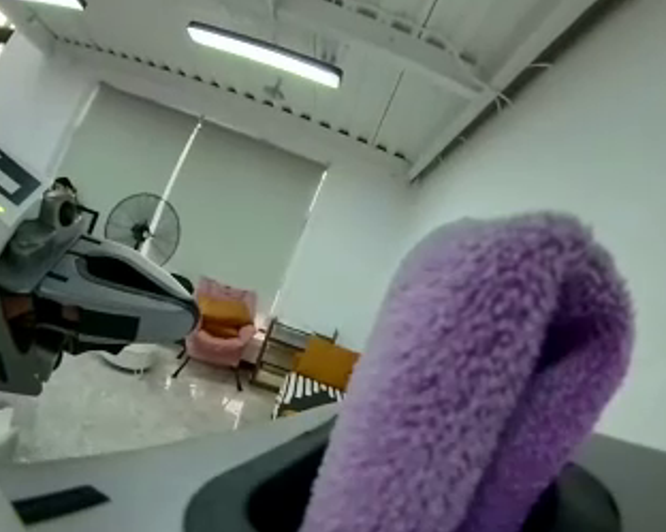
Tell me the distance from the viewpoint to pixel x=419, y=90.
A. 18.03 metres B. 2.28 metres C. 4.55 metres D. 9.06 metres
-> B. 2.28 metres
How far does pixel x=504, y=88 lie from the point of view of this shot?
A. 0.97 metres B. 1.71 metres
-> B. 1.71 metres
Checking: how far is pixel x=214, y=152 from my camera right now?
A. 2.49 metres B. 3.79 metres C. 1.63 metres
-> B. 3.79 metres
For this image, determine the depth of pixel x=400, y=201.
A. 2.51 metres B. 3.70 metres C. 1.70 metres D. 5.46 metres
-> B. 3.70 metres
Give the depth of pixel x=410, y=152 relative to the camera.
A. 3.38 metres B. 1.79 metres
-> A. 3.38 metres
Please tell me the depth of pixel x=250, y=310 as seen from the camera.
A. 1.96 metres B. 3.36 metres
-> B. 3.36 metres
